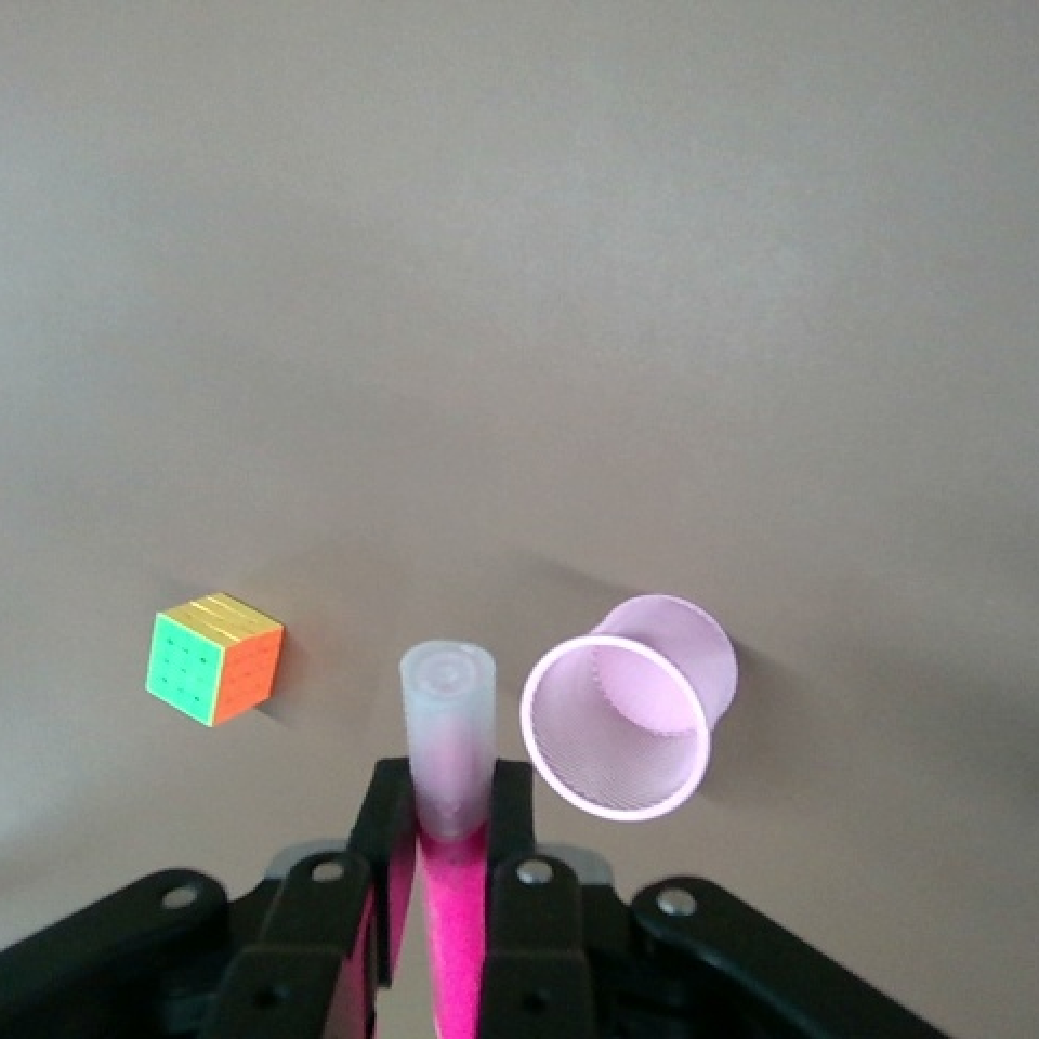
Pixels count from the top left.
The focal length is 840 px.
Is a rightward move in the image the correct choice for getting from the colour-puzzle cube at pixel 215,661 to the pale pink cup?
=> Yes
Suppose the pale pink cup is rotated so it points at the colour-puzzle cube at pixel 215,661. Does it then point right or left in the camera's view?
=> Left
